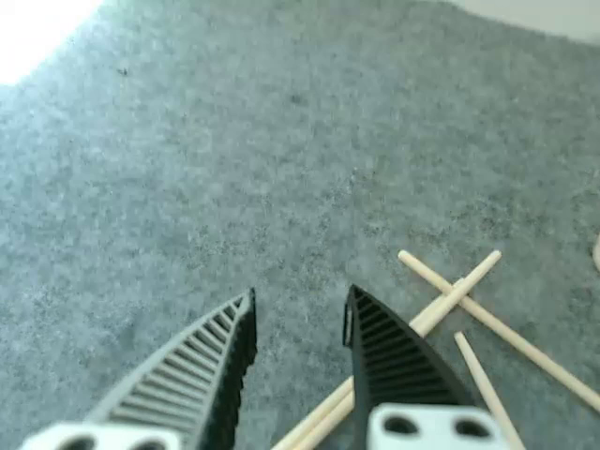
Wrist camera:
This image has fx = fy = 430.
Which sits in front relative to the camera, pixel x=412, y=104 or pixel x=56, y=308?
Pixel x=56, y=308.
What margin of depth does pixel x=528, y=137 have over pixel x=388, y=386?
~5.9 inches.
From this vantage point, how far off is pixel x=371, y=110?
~9.2 inches.
